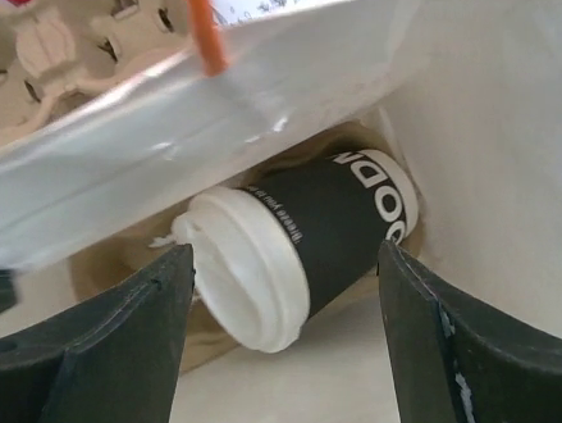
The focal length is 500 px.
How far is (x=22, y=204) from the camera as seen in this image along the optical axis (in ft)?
0.379

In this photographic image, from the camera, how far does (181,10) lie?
1.106 ft

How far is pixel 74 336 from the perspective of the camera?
0.270ft

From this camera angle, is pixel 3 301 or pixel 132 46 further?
pixel 132 46

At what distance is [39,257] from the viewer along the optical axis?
13.7 centimetres

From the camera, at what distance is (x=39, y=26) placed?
1.062 feet

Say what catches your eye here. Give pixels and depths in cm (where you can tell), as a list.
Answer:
- cardboard carrier (21, 57): 32.5 cm
- white paper bag (545, 135)

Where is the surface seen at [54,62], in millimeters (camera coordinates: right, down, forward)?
(-146, -96, 321)

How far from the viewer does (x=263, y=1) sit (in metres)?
0.391

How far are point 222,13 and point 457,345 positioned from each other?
366 mm

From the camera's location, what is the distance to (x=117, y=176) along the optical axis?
12.9cm

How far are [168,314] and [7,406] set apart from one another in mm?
66

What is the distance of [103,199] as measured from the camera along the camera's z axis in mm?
134

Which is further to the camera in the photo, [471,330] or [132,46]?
[132,46]

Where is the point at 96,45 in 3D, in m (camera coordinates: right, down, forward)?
(-0.130, -0.117, 0.350)

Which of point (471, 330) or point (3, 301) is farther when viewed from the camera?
point (3, 301)

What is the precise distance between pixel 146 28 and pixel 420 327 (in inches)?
12.98

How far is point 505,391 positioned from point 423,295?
0.130 feet
